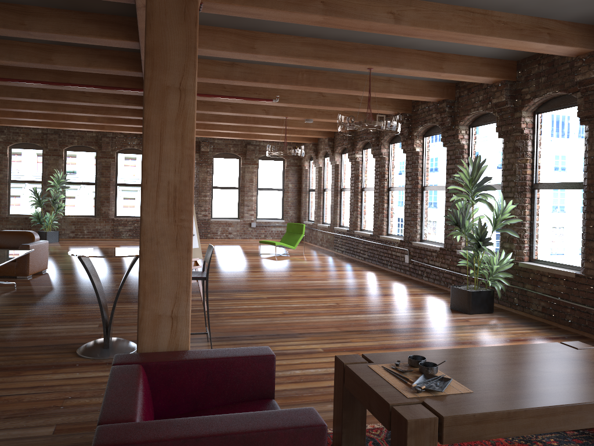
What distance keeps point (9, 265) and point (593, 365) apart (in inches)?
333

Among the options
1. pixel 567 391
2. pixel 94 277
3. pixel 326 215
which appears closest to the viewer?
pixel 567 391

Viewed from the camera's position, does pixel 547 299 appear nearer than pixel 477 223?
Yes

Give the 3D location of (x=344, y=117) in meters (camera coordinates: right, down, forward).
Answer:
(0.58, -1.01, 6.31)

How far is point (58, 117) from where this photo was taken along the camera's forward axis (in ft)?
39.9

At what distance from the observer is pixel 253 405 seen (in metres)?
2.72

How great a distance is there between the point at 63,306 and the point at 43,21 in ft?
11.2

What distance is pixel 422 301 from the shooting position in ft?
24.7

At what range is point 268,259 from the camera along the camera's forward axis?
39.1 feet

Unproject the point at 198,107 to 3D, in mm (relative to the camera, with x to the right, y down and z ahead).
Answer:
(-1943, -1818, 10157)

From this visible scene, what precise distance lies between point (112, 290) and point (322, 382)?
4.65 m

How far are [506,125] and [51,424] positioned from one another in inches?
251

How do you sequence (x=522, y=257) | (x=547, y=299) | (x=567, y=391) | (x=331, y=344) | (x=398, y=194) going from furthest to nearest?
(x=398, y=194)
(x=522, y=257)
(x=547, y=299)
(x=331, y=344)
(x=567, y=391)

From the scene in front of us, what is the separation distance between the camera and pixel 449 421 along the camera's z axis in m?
2.20

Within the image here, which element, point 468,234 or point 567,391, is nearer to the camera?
point 567,391

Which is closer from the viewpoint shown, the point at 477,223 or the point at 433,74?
the point at 433,74

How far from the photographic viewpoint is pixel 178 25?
291 cm

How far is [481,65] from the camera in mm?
6801

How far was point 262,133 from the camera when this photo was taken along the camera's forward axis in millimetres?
13649

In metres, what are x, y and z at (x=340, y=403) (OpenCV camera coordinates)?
(0.24, 1.15, 2.91)

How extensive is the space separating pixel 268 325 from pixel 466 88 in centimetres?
489

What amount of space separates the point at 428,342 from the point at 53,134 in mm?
13326

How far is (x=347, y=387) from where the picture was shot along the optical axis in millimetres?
2810
